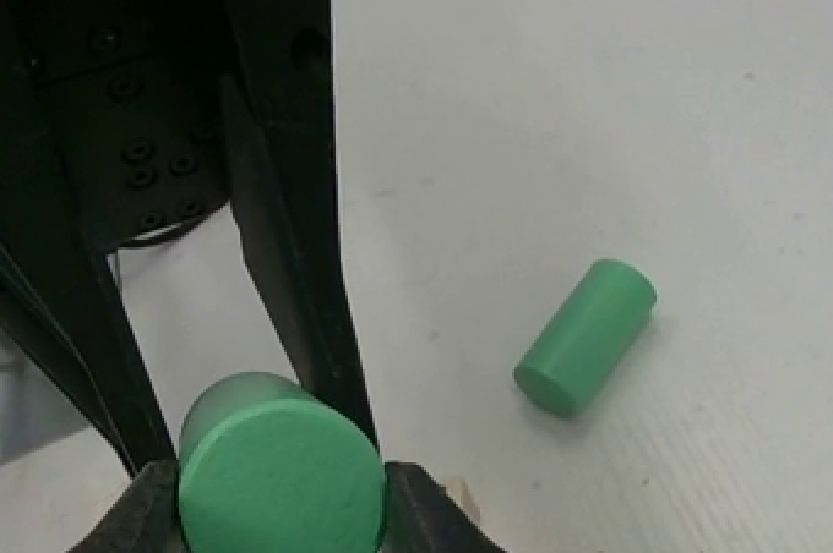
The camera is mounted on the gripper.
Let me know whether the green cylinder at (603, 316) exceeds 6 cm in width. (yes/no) No.
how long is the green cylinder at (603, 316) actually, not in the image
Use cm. 6.3 cm.
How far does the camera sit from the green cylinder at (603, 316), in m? 0.367 m.
